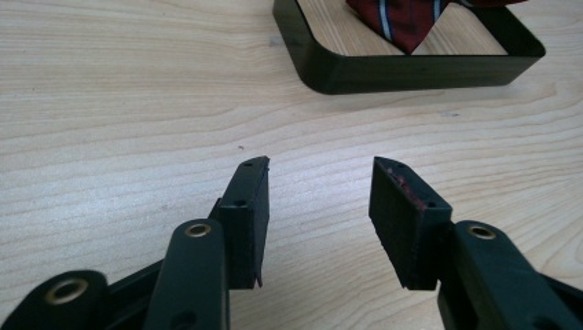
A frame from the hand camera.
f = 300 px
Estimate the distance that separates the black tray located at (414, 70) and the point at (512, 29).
13.3 cm
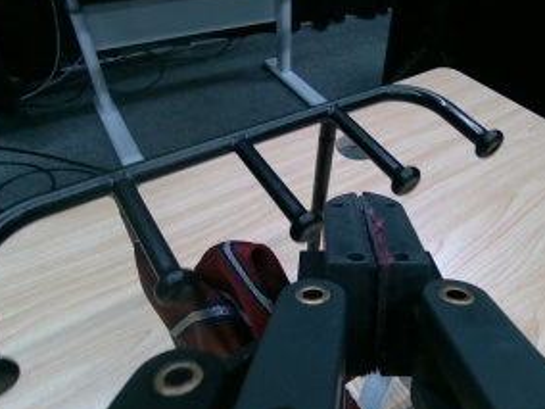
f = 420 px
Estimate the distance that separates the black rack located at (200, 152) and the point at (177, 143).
140.0 cm
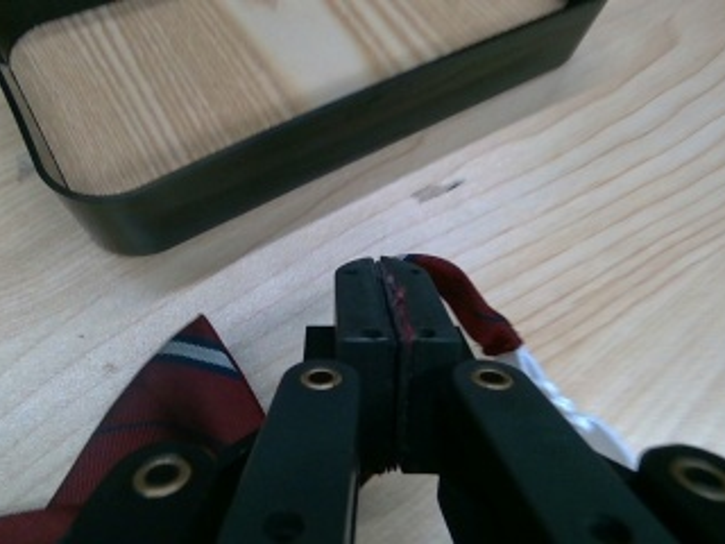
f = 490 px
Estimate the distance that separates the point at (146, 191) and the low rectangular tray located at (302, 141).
4.5 cm
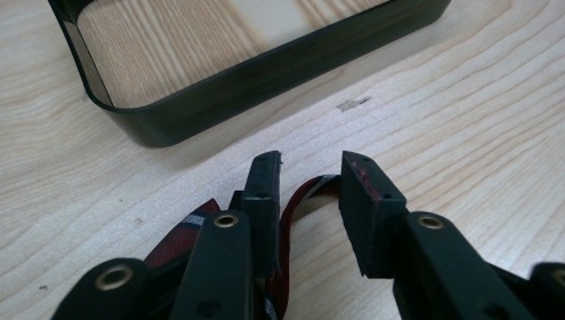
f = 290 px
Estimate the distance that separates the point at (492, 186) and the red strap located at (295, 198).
9.1 cm
